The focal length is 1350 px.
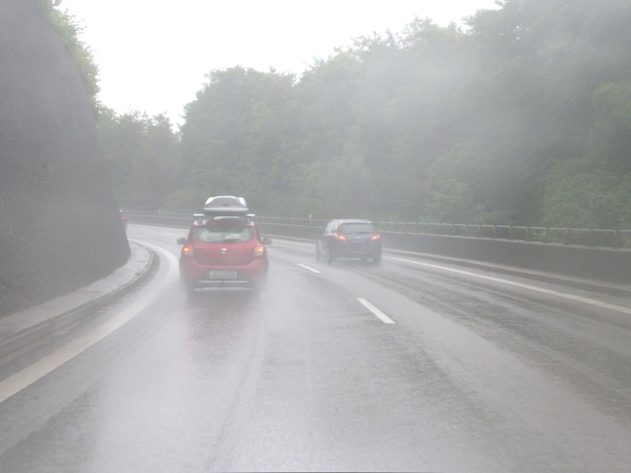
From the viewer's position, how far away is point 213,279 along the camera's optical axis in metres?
24.9

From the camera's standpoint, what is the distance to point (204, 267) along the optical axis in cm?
2486

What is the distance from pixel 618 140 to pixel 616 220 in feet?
18.6

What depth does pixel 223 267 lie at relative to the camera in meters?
24.9

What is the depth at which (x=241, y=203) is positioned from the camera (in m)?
25.2

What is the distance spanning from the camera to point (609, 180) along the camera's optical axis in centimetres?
4648

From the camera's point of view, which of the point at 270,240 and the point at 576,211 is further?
the point at 576,211

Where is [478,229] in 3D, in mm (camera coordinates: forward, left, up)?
(64667, -7785, 343)

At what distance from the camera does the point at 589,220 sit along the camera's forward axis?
4588 cm

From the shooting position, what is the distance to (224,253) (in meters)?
24.9

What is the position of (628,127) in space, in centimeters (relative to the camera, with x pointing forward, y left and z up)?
(4894, -1133, 391)

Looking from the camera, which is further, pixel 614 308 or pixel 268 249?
pixel 268 249

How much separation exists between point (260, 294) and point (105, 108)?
120ft

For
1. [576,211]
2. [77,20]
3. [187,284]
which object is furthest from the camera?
[576,211]

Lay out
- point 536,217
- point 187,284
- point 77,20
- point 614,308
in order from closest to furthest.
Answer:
1. point 614,308
2. point 187,284
3. point 77,20
4. point 536,217

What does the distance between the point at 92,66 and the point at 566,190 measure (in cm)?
2007

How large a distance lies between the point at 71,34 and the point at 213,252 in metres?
16.4

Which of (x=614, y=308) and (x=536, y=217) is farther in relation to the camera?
(x=536, y=217)

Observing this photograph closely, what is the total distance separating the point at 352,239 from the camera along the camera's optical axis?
4349 cm

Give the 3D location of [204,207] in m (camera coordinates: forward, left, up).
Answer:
(24.95, 2.05, 0.53)

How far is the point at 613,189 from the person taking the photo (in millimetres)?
45967

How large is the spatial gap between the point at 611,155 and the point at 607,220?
9801mm

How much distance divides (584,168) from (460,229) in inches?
492
